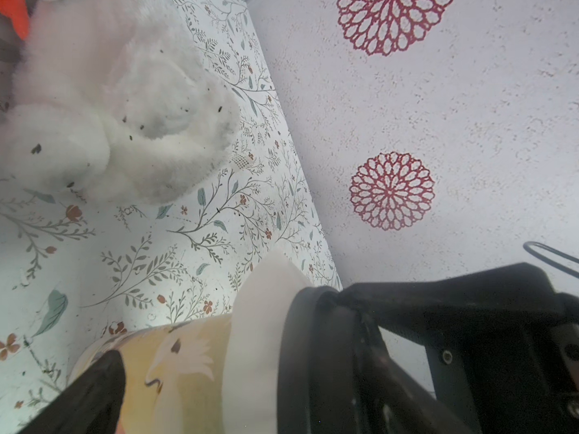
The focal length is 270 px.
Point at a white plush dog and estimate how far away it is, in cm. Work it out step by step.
Position in the image: (112, 85)
Edges: (0, 163), (194, 46)
Size in pixels = sqrt((194 - 0)^2 + (163 - 46)^2) = 227 px
True size: about 11.5 cm
Depth = focal length * true size / size in pixels = 270 * 11.5 / 227 = 13.7 cm
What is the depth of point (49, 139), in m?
0.142
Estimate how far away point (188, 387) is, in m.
0.114
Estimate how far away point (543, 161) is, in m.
0.487
